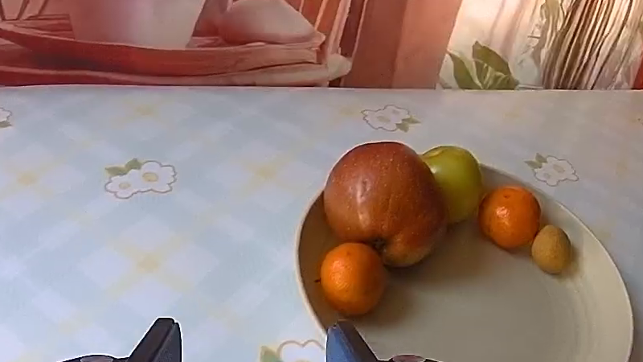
Taking x to grow rightward, would the offset dx = x_object - x_centre for the beige plate at (478, 309) be positive or negative? Positive
With pixel x increasing to the right, is the image centre's x minus the beige plate at (478, 309)'s x-coordinate positive or negative? Negative
